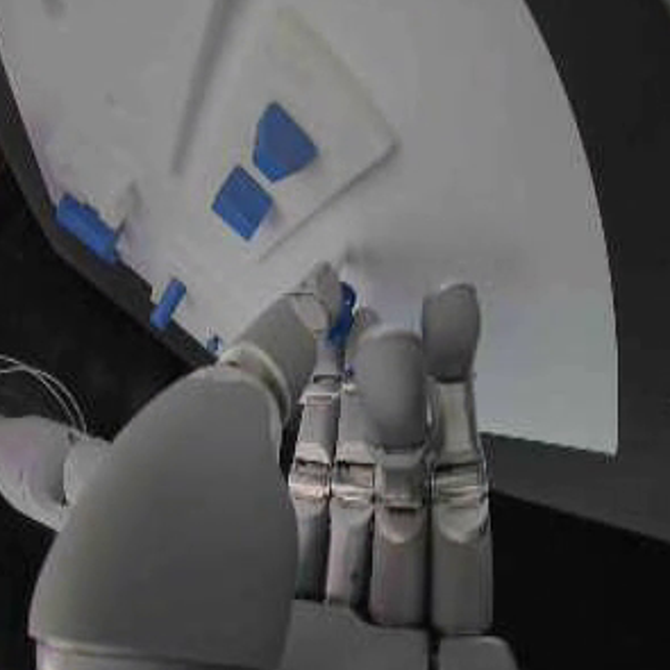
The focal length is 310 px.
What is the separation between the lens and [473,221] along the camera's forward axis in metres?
0.108

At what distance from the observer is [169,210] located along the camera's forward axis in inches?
7.49

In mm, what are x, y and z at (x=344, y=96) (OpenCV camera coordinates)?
(5, -59, 88)

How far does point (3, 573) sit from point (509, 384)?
1.354 m

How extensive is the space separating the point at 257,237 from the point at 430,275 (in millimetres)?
89

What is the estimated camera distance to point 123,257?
0.298 meters

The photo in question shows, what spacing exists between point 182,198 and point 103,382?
0.945 m

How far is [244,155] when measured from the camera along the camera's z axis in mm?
122

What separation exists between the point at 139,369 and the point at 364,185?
1018 millimetres

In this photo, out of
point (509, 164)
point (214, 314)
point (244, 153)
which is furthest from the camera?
point (214, 314)

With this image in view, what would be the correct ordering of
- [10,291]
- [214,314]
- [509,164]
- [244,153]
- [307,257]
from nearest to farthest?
[509,164]
[244,153]
[307,257]
[214,314]
[10,291]

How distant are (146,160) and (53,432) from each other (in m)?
0.327

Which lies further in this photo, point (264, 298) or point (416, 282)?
point (264, 298)

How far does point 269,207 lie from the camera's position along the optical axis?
132 millimetres

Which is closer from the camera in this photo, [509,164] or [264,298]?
[509,164]

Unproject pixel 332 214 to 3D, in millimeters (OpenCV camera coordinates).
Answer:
(0, -43, 137)

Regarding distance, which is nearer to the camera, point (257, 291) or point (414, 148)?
point (414, 148)

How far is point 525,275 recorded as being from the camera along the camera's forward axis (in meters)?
0.111

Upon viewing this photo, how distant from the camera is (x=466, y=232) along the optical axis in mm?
113

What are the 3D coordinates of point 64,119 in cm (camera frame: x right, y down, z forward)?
(-16.3, -12.7, 13.8)

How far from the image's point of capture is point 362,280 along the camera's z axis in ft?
0.535

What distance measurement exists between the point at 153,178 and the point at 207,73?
0.089 metres

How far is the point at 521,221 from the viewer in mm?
98
